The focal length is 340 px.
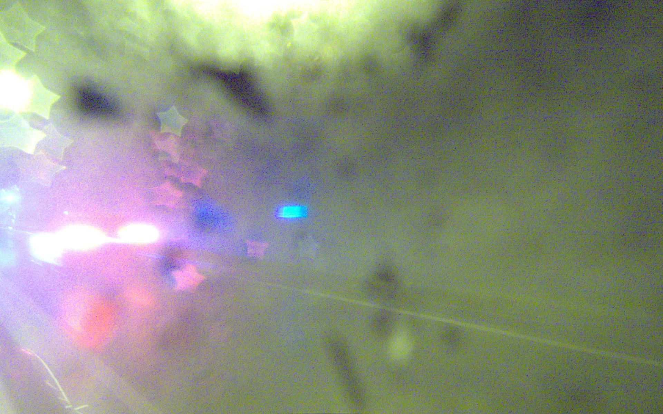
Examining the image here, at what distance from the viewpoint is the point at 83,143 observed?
52.6 feet

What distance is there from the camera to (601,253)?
481cm

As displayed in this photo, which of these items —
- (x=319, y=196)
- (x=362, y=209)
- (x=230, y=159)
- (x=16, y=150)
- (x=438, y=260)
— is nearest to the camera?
(x=438, y=260)

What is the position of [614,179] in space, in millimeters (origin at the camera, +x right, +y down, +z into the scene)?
(3992, -357, 4774)

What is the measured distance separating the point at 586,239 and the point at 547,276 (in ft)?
2.39

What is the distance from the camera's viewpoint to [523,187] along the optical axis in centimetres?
549

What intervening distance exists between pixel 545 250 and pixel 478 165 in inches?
65.1

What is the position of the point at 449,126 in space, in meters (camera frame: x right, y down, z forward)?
(2.21, -1.39, 6.20)

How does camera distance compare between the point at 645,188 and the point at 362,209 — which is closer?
the point at 645,188

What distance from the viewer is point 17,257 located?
474 inches

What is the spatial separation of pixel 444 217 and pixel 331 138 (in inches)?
125

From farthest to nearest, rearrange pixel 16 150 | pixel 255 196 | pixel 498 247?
pixel 16 150, pixel 255 196, pixel 498 247

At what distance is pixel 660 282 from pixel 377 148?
4771 mm

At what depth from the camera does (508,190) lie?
18.5 feet

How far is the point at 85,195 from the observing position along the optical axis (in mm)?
21176

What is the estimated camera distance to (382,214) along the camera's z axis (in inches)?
281

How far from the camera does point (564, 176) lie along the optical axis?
5143 millimetres

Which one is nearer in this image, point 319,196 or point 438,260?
point 438,260

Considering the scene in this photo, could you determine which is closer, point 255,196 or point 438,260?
point 438,260

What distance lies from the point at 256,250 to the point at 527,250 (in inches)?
265

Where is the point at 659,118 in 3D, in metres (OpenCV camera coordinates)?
(4.33, -1.11, 4.48)

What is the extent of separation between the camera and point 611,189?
15.7 feet

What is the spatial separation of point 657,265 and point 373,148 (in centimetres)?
474
